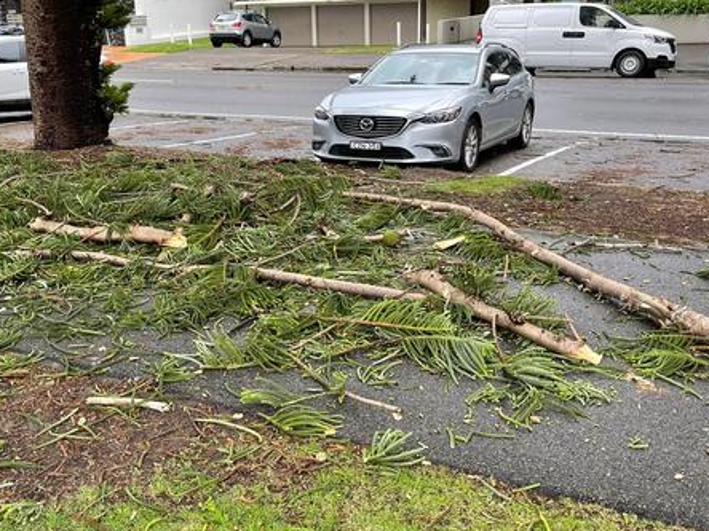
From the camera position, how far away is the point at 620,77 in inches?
1029

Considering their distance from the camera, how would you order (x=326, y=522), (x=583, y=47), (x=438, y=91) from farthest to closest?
(x=583, y=47) > (x=438, y=91) > (x=326, y=522)

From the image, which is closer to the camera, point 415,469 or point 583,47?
point 415,469

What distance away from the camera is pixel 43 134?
1093 cm

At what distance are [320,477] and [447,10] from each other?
138 feet

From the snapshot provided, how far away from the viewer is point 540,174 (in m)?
11.9

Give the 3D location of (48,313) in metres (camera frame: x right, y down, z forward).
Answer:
(-1.85, 0.29, 5.28)

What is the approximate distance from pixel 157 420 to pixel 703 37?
109 feet

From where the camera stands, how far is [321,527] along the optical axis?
3.25m

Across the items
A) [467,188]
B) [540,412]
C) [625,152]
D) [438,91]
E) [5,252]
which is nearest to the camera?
[540,412]

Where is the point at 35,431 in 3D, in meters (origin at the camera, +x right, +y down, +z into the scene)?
(-1.42, 0.74, 3.89)

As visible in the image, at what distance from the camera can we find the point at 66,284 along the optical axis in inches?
225

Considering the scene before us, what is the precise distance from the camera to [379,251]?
20.5ft

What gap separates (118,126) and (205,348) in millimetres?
13219

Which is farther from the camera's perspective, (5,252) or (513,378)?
(5,252)

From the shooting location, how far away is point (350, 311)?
16.8 feet

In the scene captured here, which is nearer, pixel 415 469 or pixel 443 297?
pixel 415 469

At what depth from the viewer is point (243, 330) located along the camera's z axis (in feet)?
16.6

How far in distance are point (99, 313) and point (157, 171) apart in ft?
11.0

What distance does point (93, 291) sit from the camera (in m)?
5.59

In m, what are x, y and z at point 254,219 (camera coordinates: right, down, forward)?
(-0.77, -0.36, 6.86)

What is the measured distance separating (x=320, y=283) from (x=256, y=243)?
97cm

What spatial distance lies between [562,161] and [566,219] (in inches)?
206
